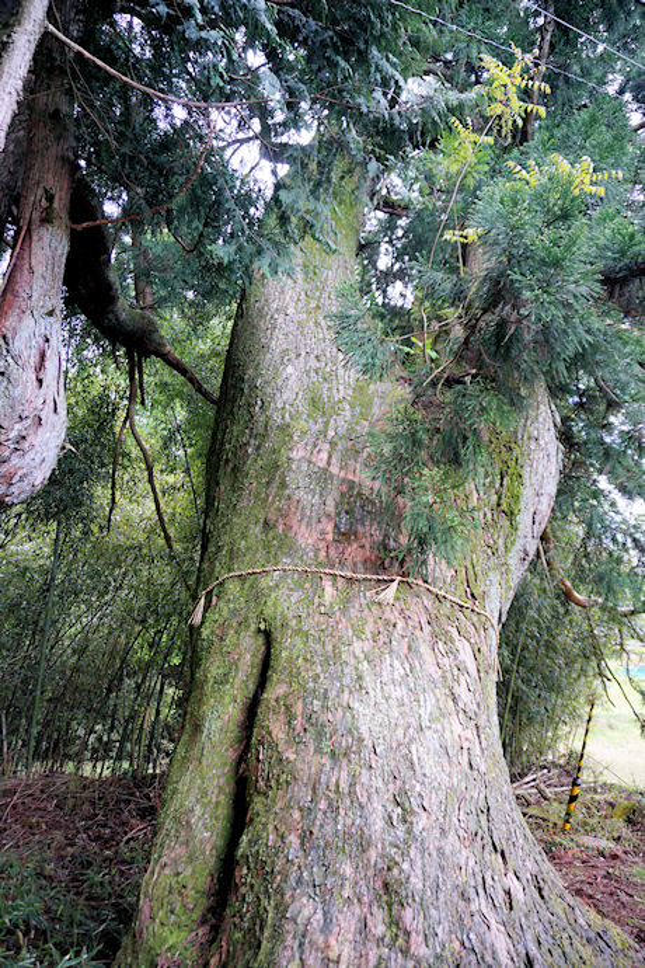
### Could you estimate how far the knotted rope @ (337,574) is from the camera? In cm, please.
I'd estimate 455.4 centimetres.

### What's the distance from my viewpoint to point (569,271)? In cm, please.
Depth: 376.9 centimetres.

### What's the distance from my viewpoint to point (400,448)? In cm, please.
I'd estimate 447.0 centimetres.

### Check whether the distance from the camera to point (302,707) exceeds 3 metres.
Yes

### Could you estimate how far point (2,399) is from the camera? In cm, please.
Depth: 404.5 centimetres.

